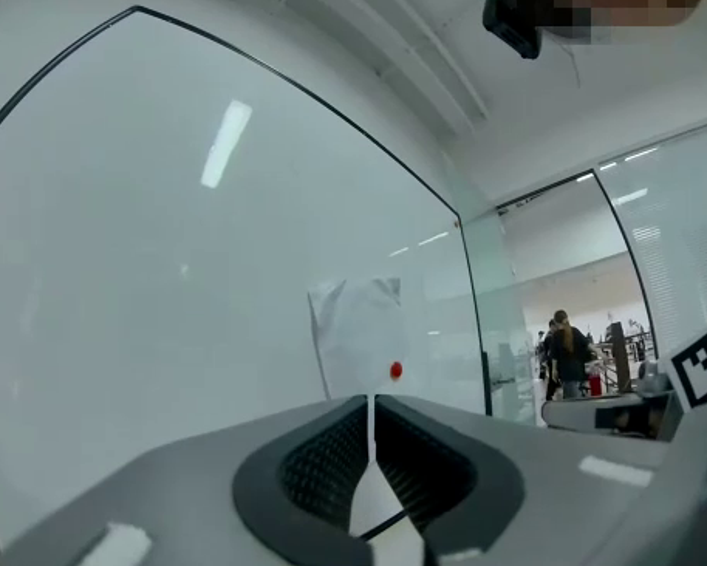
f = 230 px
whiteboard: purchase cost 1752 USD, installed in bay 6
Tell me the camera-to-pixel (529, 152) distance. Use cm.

159.2 centimetres.

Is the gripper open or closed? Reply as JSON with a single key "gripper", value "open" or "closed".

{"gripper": "closed"}

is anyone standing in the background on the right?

yes

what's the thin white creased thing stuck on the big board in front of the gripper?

a sheet of paper

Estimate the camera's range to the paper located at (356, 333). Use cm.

37.7 centimetres.

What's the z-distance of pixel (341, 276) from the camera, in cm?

38.7 centimetres.

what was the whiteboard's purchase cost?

1752 USD

